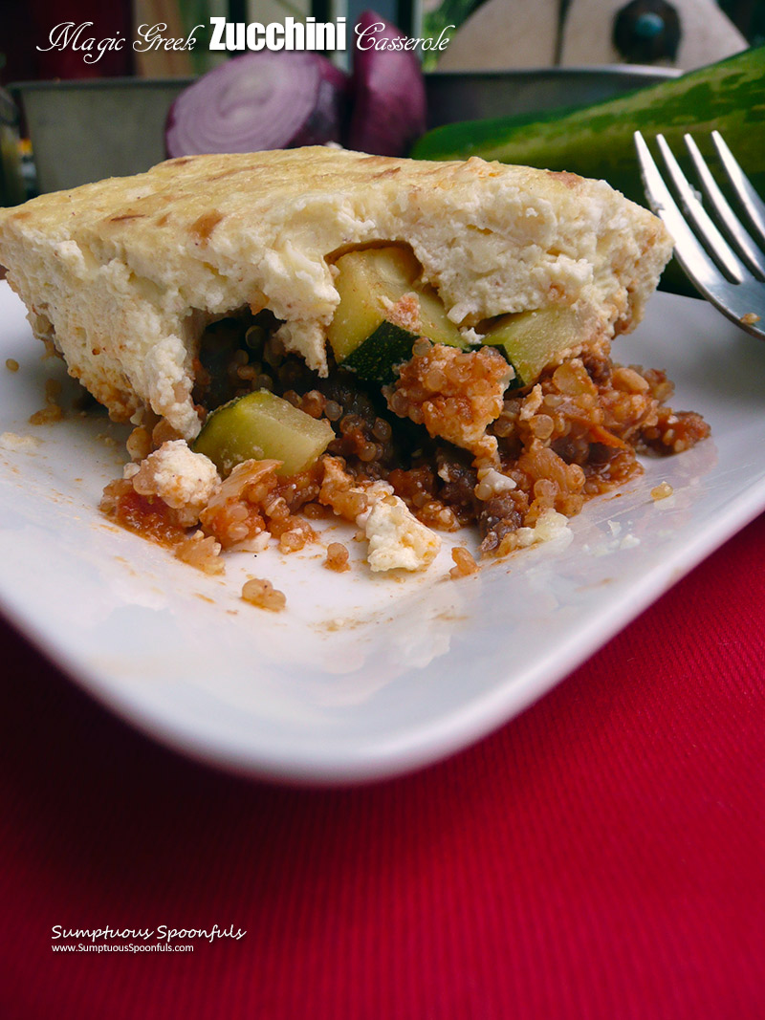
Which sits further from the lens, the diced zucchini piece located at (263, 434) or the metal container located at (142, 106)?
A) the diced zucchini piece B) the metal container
B)
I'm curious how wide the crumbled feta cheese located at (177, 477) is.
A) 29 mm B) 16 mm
B)
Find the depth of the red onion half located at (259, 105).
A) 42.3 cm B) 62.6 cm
A)
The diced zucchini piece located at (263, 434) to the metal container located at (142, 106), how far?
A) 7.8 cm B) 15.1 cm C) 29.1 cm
C)
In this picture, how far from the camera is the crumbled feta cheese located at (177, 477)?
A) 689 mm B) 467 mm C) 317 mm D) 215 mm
D)
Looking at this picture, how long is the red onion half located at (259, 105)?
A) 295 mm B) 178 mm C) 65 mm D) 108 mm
C)
